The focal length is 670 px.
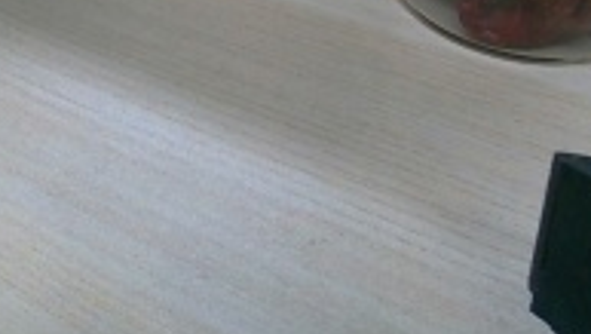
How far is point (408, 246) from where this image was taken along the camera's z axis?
0.130 meters

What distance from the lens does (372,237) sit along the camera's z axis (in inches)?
5.12

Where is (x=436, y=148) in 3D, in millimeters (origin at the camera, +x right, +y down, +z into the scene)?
(27, -4, 143)

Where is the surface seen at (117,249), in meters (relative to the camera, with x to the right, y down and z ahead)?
(-0.034, 0.016, 0.124)

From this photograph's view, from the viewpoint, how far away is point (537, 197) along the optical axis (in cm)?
13.8

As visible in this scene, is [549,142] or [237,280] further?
[549,142]

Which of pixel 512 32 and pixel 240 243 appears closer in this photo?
pixel 240 243

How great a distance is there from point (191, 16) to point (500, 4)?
0.225 feet

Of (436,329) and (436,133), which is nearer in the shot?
(436,329)

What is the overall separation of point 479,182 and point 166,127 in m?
0.063

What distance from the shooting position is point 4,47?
0.152 m

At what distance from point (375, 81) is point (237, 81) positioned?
3.0cm

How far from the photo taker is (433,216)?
0.438 ft

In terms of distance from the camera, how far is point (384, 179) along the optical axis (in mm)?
138

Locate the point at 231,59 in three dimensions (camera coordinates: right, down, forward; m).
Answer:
(-0.015, -0.025, 0.153)

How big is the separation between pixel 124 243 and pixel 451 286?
5.9cm

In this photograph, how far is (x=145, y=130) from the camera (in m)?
0.140

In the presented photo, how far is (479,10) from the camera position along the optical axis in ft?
0.494

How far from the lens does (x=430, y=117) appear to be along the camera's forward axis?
5.78 inches

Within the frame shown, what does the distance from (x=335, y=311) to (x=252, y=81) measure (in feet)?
0.181
